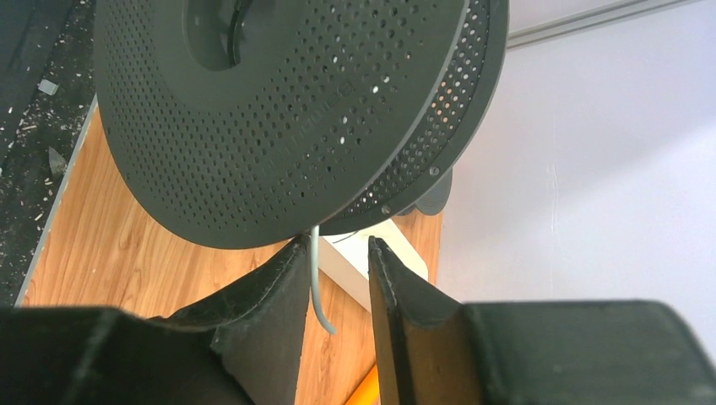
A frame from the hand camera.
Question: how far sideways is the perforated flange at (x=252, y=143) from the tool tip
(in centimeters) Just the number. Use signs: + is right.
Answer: -3.1

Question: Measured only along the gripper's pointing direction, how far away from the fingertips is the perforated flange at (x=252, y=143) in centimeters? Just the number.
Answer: 1.9

